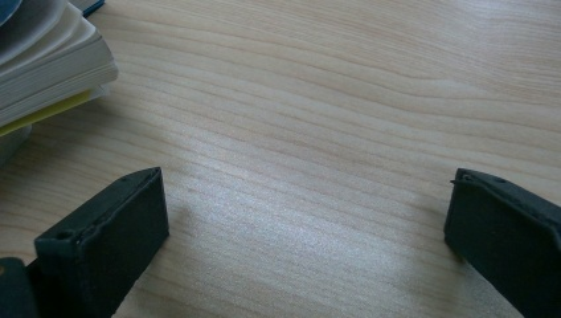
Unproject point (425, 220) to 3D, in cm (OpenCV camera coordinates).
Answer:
(5.0, 2.1, 9.8)

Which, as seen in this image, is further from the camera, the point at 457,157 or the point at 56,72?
the point at 457,157

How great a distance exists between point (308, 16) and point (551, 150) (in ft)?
0.384

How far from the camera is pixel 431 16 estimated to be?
0.469ft

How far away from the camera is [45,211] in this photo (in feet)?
0.326

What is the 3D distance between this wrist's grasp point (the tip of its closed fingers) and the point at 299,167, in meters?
0.007

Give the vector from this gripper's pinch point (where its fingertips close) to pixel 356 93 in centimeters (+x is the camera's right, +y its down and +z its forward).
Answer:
(2.4, -3.4, 0.9)

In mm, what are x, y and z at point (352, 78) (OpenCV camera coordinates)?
(32, -35, 125)

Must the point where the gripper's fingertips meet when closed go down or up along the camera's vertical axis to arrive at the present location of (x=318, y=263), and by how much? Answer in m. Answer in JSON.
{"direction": "down", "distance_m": 0.027}

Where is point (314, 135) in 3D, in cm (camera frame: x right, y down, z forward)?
(1.3, -0.9, 11.2)

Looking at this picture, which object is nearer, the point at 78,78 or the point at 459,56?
the point at 78,78

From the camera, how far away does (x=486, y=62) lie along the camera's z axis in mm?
129

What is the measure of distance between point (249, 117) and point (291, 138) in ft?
0.064

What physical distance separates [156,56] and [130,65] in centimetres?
1.2

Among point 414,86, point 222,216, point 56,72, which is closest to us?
point 56,72

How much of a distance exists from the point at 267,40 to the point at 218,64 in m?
0.026

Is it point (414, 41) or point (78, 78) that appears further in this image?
point (414, 41)

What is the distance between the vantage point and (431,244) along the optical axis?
3.72 inches

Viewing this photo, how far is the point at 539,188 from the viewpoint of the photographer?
102 millimetres

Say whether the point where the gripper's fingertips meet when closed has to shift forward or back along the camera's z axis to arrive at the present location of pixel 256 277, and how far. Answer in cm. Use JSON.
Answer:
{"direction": "back", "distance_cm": 2.2}

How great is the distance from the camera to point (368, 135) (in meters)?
0.112

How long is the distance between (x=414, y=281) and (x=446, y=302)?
1.0 centimetres

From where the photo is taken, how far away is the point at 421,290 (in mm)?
88

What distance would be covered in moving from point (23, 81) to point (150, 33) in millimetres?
78

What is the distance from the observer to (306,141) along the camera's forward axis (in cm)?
11.1

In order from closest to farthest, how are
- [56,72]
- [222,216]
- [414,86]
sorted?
[56,72] → [222,216] → [414,86]

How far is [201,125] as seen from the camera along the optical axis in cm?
11.5
